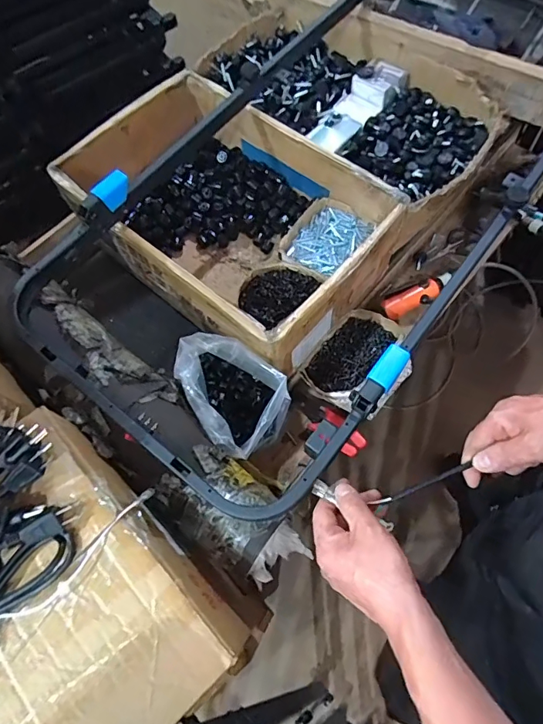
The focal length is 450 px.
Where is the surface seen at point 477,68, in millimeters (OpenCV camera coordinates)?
(401, -573, 879)

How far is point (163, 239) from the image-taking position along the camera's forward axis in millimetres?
879

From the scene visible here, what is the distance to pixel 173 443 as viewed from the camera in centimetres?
55.6

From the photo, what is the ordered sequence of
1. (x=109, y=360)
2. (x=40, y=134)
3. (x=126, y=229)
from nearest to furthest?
(x=109, y=360) < (x=126, y=229) < (x=40, y=134)

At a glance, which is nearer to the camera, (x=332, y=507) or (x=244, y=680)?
(x=332, y=507)

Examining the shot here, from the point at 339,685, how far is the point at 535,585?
3.120 feet

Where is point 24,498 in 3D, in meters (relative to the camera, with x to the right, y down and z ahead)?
(-0.256, 0.141, 0.466)

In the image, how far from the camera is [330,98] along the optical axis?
0.990m

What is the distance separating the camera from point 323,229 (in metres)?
0.832

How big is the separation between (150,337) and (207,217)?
0.267 m

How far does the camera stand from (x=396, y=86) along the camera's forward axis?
0.934 m

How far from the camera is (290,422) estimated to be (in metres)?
0.792

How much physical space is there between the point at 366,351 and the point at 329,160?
1.109ft

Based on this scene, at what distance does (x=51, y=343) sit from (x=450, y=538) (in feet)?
3.777

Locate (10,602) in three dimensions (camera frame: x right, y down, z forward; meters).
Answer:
(-0.243, 0.224, 0.420)

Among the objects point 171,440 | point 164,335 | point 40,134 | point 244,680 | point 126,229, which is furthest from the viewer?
point 40,134

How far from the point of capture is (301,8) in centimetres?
100.9

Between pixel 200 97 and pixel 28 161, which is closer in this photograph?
pixel 200 97

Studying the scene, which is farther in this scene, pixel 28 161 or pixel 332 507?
pixel 28 161

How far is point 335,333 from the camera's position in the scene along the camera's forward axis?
30.68 inches

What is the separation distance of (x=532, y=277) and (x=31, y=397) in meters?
1.188

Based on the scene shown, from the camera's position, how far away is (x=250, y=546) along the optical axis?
510 mm

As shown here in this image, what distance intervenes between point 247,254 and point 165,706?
2.382ft
